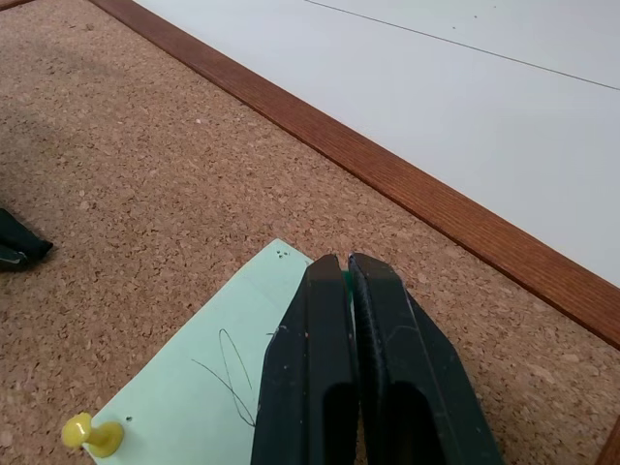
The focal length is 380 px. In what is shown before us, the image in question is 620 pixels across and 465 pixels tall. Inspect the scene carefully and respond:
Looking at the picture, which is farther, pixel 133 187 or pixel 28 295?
pixel 133 187

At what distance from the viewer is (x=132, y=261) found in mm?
121

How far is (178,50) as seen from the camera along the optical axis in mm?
197

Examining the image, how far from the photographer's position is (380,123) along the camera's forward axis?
172 mm

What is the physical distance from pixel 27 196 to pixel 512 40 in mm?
253

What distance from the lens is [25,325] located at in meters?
0.109

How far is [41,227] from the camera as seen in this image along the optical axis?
0.131 m

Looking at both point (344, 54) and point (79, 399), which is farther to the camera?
point (344, 54)

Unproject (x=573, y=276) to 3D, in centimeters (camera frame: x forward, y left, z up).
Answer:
(11.2, -8.0, -1.3)

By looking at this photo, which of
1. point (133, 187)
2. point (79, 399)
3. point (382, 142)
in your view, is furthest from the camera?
point (382, 142)

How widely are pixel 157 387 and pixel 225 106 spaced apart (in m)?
0.120

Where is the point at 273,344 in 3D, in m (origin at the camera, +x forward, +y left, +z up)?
(0.067, 0.006, -0.019)

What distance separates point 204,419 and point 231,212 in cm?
6.6

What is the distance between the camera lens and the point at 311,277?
82 mm

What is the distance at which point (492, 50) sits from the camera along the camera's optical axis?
0.683ft

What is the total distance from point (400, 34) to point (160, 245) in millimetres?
186

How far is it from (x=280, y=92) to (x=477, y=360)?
0.132m

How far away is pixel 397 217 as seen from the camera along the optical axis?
0.129m

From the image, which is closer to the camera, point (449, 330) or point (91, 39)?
point (449, 330)

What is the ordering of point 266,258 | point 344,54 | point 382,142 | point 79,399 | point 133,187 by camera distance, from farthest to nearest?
point 344,54
point 382,142
point 133,187
point 266,258
point 79,399

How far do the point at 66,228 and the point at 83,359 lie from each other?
0.165ft

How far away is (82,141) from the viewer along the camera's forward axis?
15.8 centimetres

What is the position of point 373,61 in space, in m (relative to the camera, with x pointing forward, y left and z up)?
(0.204, -0.037, 0.092)
